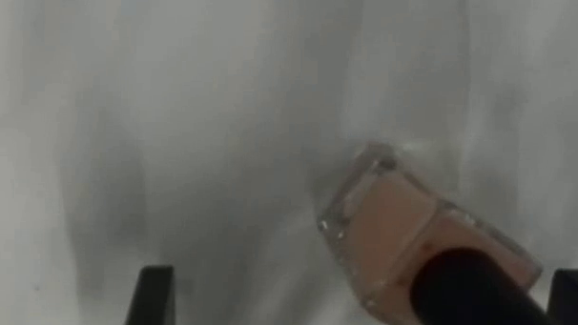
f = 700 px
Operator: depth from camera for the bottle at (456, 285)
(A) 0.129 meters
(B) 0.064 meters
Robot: A
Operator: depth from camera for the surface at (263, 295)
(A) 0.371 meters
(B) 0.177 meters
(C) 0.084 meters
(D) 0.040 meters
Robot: B
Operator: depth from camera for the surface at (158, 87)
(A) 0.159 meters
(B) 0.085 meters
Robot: A
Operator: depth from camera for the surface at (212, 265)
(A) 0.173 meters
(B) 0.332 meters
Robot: A
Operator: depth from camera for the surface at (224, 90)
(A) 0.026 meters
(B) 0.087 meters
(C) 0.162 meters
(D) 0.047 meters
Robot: C
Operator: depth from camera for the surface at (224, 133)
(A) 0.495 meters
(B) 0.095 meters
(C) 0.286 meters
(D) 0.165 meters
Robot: D
